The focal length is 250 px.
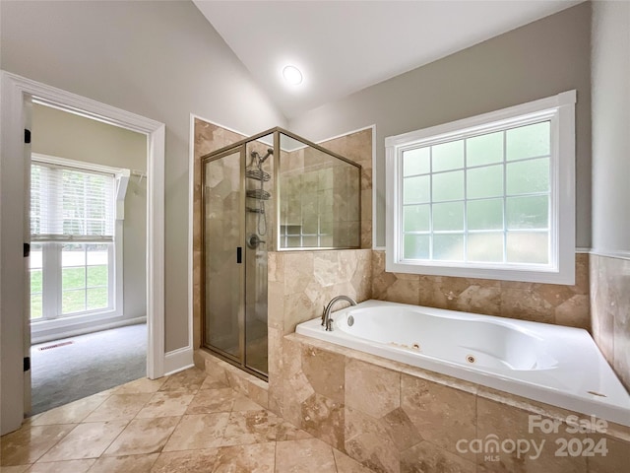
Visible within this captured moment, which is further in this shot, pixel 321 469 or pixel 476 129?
pixel 476 129

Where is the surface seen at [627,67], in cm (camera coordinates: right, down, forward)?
(128, -69, 102)

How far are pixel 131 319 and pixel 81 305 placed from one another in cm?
58

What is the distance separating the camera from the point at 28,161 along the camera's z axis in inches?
60.1

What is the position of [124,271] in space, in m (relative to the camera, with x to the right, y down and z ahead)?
(-2.59, 0.48, 3.39)

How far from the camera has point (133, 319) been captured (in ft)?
11.3

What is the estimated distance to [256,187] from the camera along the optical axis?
6.59 ft

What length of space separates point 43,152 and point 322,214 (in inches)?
126

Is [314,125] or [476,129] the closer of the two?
[476,129]

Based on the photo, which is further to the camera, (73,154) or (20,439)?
(73,154)

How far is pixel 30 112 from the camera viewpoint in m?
1.55

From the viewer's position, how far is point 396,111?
2352 mm

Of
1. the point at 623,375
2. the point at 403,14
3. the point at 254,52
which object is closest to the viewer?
the point at 623,375

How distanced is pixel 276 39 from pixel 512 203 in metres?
2.50

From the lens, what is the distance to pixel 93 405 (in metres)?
1.67

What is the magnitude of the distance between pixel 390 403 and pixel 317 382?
41 cm

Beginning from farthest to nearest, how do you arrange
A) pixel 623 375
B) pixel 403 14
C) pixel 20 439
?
pixel 403 14 > pixel 20 439 > pixel 623 375

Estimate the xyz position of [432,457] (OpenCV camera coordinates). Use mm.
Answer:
(481, 903, 1017)

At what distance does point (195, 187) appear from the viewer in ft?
7.52

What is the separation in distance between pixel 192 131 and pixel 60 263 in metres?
2.38

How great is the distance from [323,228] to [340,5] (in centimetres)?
174

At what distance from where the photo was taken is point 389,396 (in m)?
1.13

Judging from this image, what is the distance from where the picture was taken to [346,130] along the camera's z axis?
8.66ft
